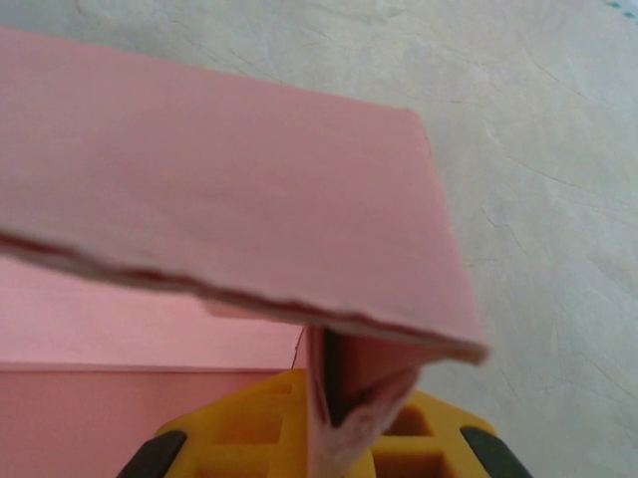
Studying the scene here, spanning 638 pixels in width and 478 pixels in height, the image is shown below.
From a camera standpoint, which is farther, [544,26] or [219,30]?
[544,26]

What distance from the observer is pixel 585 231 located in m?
0.192

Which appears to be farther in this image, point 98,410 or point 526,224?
point 526,224

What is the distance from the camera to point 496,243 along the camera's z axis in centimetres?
17.6

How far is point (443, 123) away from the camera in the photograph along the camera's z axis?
188 mm

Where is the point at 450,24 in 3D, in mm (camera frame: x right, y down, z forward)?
(74, -117, 211)

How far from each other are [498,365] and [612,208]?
0.113m

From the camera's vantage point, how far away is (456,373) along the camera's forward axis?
15.2 cm

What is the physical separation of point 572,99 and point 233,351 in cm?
22.7

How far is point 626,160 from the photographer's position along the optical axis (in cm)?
21.5

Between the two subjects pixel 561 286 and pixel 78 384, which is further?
pixel 561 286

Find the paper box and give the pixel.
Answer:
[219,199]

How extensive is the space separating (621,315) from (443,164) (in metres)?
0.110

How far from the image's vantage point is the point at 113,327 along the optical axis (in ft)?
0.399

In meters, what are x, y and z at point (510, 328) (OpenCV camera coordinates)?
(0.083, 0.037, 0.165)

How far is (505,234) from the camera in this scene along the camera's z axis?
0.179 metres

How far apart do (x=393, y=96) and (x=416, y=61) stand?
0.028 m

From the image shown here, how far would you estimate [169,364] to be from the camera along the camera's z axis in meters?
0.123
